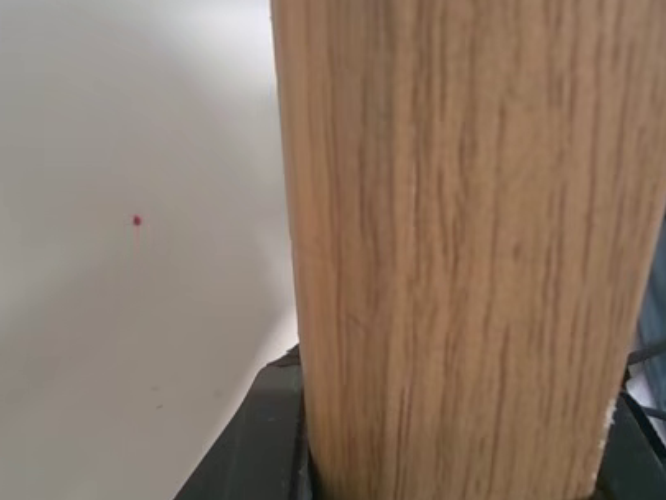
Q: What's the range from the camera to the point at 337,466?
(a) 0.034m (b) 0.019m (c) 0.061m
A: c
Q: Camera-to-point at 520,474 range?
(a) 0.243m (b) 0.058m (c) 0.119m
A: b
Q: what is distance of the point at 245,490 to the camera
(a) 0.089m (b) 0.041m (c) 0.131m (d) 0.061m
A: d
